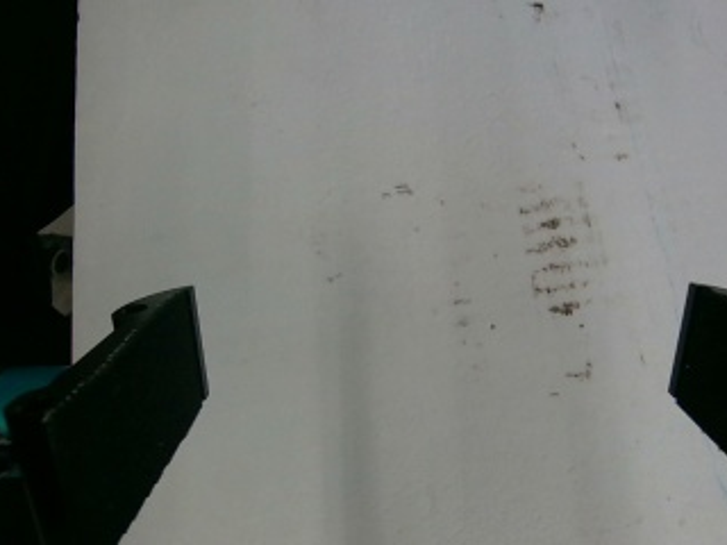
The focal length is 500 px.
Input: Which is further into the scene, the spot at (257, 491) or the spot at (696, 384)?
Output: the spot at (257, 491)
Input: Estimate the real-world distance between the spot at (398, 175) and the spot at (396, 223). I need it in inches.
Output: approximately 1.0 inches
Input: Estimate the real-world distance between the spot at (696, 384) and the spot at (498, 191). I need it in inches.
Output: approximately 7.2 inches
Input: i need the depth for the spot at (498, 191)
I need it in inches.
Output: approximately 10.3 inches
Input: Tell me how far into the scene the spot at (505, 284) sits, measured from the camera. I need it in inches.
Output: approximately 9.9 inches
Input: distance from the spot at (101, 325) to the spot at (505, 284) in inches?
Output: approximately 7.8 inches
